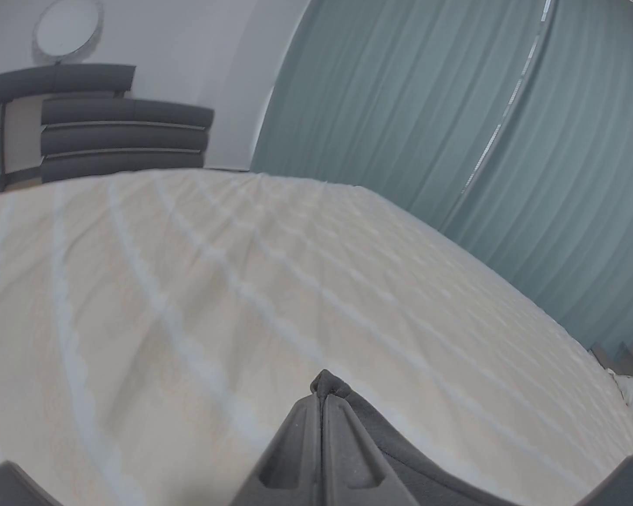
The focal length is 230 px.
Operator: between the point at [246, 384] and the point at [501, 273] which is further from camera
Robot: point at [501, 273]
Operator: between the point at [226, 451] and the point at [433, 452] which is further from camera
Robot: point at [433, 452]
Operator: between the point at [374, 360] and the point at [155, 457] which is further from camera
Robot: point at [374, 360]
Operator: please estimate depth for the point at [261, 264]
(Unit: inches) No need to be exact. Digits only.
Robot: 10
